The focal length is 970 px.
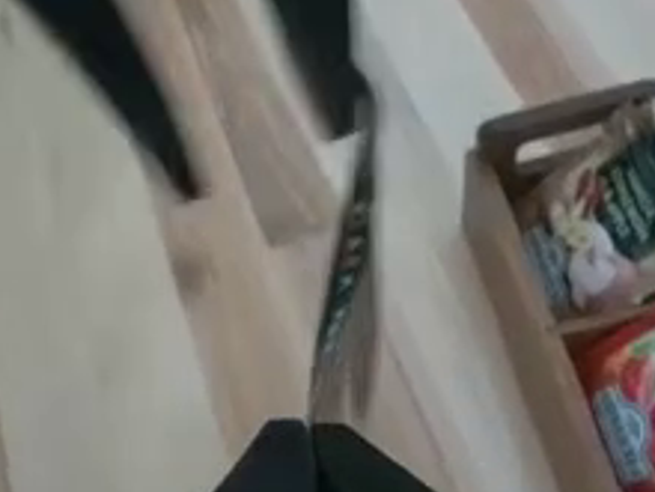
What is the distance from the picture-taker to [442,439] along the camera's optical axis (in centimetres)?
37.4

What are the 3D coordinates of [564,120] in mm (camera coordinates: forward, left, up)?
(369, -85, 45)

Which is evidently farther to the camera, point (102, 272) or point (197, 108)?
point (197, 108)

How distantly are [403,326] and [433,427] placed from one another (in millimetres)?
45

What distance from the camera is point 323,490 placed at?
0.088 metres

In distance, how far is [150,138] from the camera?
5.19 inches

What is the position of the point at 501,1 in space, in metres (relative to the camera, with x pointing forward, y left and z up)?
(0.490, -0.083, 0.118)

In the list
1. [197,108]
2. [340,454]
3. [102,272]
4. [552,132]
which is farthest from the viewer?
[197,108]

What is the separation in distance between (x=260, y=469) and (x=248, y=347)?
0.311 meters

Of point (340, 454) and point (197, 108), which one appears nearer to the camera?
point (340, 454)

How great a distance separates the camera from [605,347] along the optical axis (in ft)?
1.126

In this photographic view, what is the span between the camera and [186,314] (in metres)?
0.410

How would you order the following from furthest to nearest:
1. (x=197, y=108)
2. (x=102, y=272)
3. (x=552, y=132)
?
(x=197, y=108) → (x=102, y=272) → (x=552, y=132)

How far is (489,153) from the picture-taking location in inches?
14.79

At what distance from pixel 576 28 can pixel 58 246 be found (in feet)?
0.864

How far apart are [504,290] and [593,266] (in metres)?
0.039

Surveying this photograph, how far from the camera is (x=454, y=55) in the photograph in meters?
0.474

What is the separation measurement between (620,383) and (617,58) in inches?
7.34

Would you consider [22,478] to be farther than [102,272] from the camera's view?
No

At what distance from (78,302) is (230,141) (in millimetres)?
106

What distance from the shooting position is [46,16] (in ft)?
0.409

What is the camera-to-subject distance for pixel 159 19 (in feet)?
1.656

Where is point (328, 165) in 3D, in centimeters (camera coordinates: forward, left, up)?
(44.6, 0.1, 3.6)
